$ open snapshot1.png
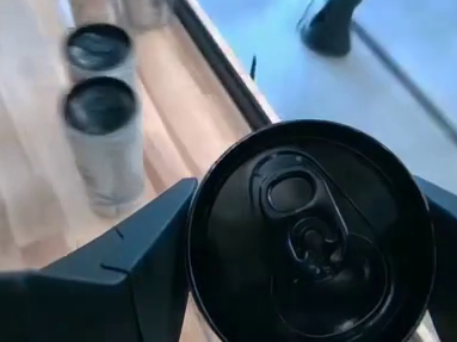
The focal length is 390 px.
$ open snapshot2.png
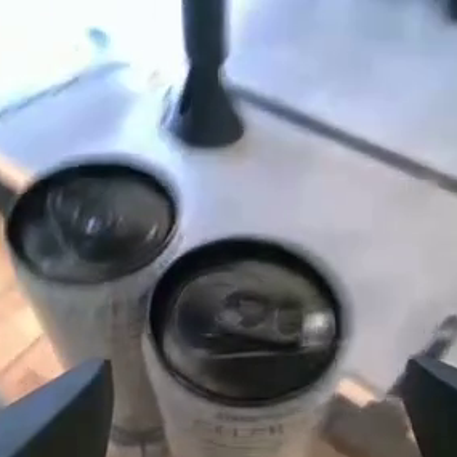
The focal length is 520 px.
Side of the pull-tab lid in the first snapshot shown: right.
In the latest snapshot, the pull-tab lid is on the left.
